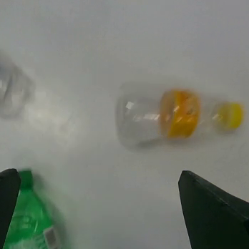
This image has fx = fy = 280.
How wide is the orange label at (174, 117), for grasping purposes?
about 46 mm
